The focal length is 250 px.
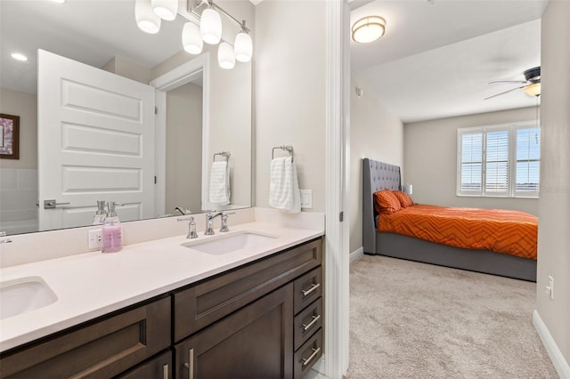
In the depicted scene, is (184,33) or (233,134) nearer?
(184,33)

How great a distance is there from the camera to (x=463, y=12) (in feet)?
7.02

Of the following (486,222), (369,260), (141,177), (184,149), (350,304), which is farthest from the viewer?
(369,260)

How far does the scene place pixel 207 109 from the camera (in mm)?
1654

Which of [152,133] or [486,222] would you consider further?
[486,222]

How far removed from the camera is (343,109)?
1.45 m

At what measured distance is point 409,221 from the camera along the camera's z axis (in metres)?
3.49

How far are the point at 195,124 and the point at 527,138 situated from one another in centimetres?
636

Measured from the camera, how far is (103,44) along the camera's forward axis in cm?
116

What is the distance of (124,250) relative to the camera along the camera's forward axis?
1.09m

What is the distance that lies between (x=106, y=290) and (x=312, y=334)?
3.52ft

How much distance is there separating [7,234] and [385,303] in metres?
2.53

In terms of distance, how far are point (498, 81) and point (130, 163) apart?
454 centimetres

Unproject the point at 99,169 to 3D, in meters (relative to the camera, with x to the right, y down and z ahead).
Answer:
(-0.84, -0.09, 1.13)

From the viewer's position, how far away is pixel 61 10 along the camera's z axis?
41.2 inches

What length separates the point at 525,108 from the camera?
196 inches

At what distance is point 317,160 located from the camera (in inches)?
59.5

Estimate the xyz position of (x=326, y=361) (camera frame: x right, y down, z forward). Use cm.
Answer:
(24, 101, 147)

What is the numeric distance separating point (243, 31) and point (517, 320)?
3.04m

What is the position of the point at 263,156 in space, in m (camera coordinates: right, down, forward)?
(-0.15, -0.24, 1.78)

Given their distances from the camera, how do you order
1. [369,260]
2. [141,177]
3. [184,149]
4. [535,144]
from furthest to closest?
1. [535,144]
2. [369,260]
3. [184,149]
4. [141,177]

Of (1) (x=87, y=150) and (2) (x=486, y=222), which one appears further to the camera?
(2) (x=486, y=222)

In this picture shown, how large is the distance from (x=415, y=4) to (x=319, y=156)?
1.66m
